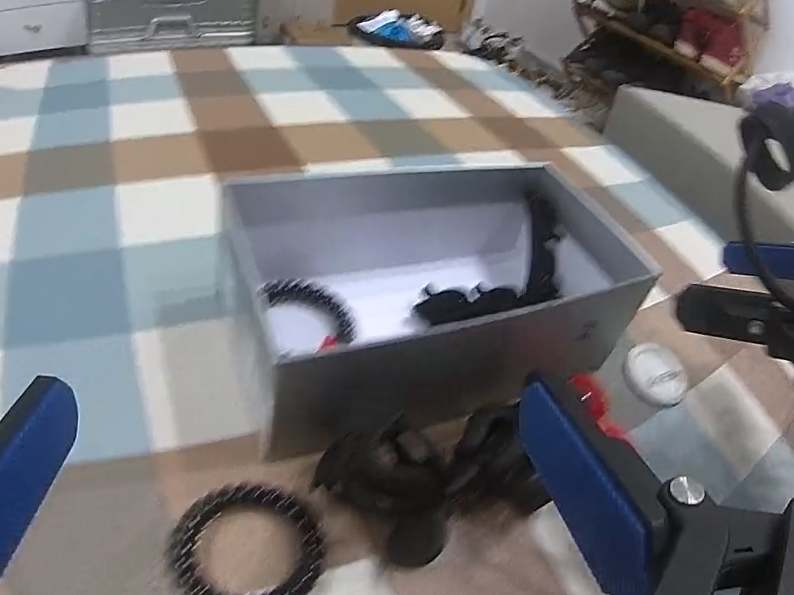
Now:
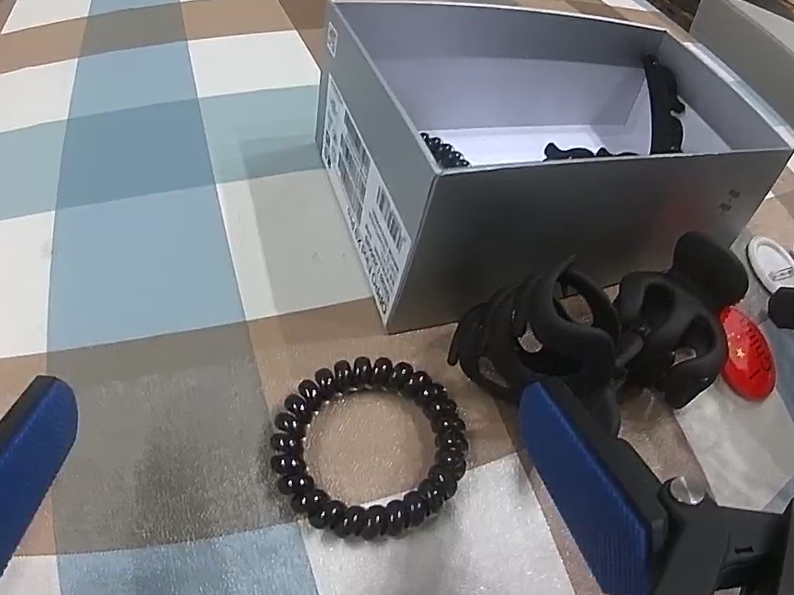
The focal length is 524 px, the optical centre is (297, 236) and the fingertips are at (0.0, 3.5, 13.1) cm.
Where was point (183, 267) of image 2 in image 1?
[104, 406]
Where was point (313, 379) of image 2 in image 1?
[205, 498]
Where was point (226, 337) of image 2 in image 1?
[137, 464]
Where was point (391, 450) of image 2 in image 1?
[266, 553]
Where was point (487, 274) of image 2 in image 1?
[344, 419]
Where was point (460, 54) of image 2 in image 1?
[345, 214]
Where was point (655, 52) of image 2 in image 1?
[535, 188]
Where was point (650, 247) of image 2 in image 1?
[505, 380]
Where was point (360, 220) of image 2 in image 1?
[245, 372]
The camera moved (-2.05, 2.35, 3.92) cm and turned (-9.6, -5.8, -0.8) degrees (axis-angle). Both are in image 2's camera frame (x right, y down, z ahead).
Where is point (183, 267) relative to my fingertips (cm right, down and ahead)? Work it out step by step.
Same point in image 1: (104, 406)
Lens distortion: too large to triangulate
Estimated depth ~ 16.9 cm
Right of the camera = (x - centre x) * depth / focal length = (183 - 297) * 16.9 / 524 = -3.7 cm
Down from the camera = (y - centre y) * depth / focal length = (267 - 236) * 16.9 / 524 = 1.0 cm
Offset = (right, down, depth) - fingertips = (-3.7, 1.0, 16.9) - (0.0, 3.5, 13.1) = (-3.7, -2.5, 3.8) cm
Would closing now pinch that exact spot? no
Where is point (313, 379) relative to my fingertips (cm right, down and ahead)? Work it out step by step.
Same point in image 1: (205, 498)
Lens distortion: too large to triangulate
Estimated depth ~ 14.4 cm
Right of the camera = (x - centre x) * depth / focal length = (313 - 297) * 14.4 / 524 = 0.4 cm
Down from the camera = (y - centre y) * depth / focal length = (379 - 236) * 14.4 / 524 = 3.9 cm
Offset = (right, down, depth) - fingertips = (0.4, 3.9, 14.4) - (0.0, 3.5, 13.1) = (0.4, 0.4, 1.3) cm
Would closing now pinch that exact spot? maybe
